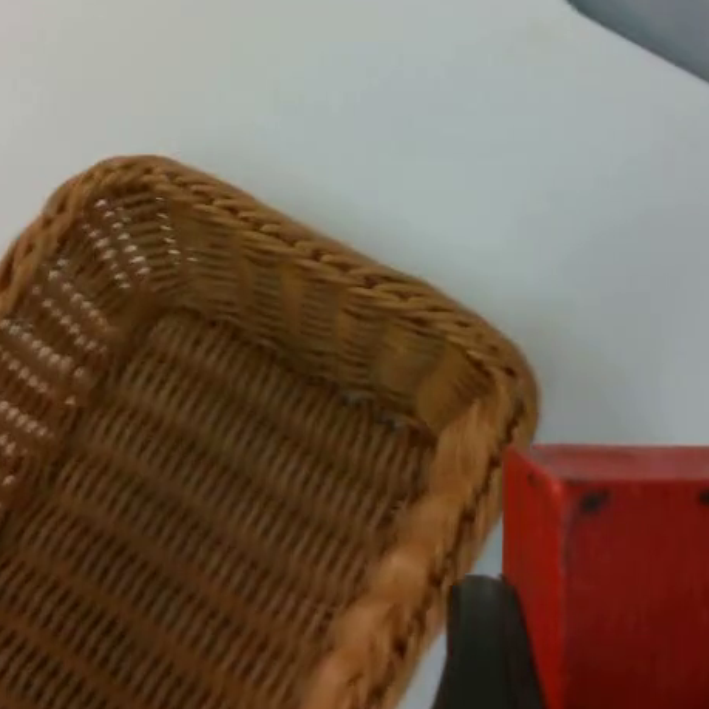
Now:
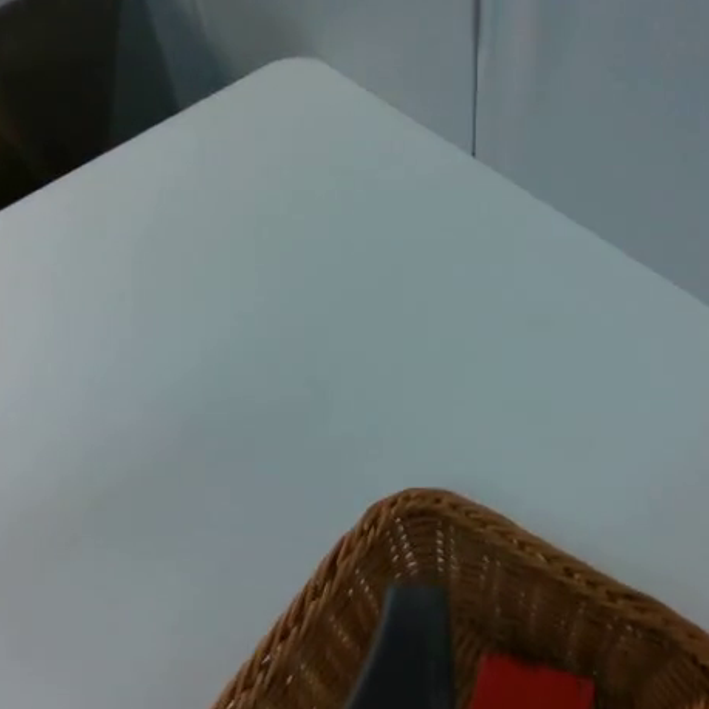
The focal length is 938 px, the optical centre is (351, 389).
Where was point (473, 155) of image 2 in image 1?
out of view
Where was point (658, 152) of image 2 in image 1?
out of view
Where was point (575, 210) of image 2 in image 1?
out of view
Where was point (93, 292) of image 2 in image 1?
out of view
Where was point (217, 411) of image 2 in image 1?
out of view
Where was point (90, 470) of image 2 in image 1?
out of view
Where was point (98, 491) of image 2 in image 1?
out of view
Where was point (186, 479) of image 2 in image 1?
out of view
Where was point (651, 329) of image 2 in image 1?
out of view
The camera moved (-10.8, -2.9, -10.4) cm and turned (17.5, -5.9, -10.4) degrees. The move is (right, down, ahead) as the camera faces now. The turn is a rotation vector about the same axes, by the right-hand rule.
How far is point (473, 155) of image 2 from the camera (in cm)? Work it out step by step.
In image 1: out of view, so can't triangulate
Estimated depth ≈ 72.7 cm
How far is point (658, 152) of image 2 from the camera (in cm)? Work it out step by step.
In image 1: out of view, so can't triangulate
Estimated depth ≈ 57.6 cm
